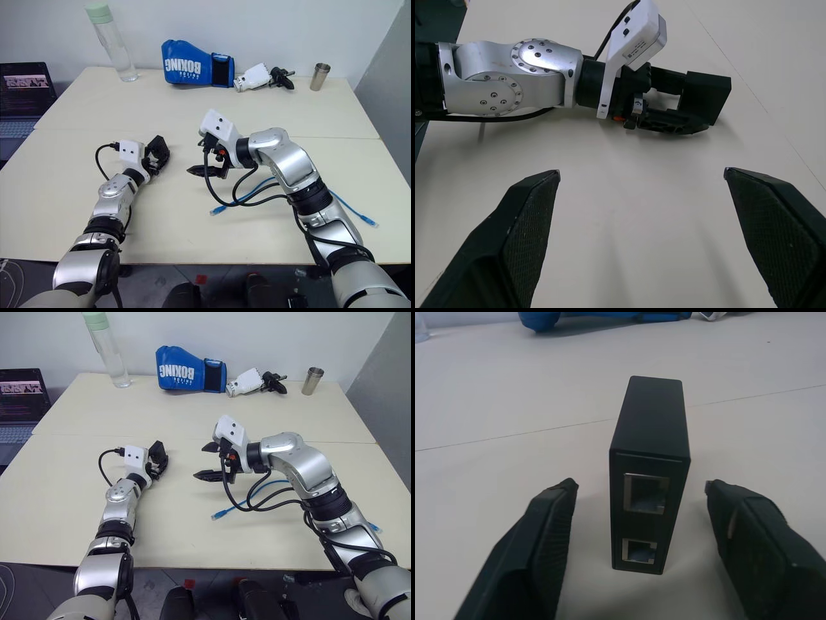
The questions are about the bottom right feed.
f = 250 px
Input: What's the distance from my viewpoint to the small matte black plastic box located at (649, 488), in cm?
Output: 7.3 centimeters
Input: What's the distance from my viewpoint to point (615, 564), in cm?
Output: 9.0 centimeters
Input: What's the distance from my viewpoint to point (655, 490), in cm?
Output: 7.3 centimeters
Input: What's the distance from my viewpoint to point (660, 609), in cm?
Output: 8.1 centimeters
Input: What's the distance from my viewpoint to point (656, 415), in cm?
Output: 8.6 centimeters
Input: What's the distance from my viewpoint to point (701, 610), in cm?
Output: 7.9 centimeters
